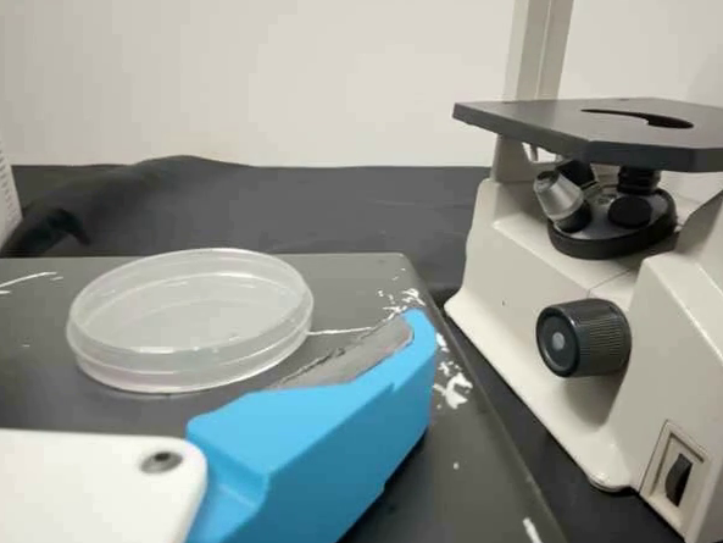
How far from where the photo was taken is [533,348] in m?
0.37

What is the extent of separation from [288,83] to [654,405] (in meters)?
0.86

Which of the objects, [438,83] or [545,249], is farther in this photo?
[438,83]

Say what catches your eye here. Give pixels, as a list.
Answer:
- petri dish (189, 317)

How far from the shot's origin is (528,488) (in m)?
0.14

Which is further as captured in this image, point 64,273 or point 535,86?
point 535,86

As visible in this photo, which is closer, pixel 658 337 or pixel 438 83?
pixel 658 337

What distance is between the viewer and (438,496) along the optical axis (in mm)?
133

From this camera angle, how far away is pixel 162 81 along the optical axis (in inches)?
38.10

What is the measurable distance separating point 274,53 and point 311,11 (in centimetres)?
9.5

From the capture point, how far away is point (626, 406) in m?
0.29

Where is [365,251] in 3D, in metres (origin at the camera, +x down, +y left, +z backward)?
(-0.021, -0.004, -0.564)

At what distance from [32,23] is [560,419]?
1049 millimetres

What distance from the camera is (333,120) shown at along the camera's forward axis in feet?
3.30

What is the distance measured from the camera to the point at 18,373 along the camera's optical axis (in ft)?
0.58

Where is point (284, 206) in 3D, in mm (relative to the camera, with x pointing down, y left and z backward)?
(-86, 102, -699)

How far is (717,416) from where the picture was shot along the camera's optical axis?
230 millimetres

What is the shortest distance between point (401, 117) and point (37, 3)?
659 millimetres
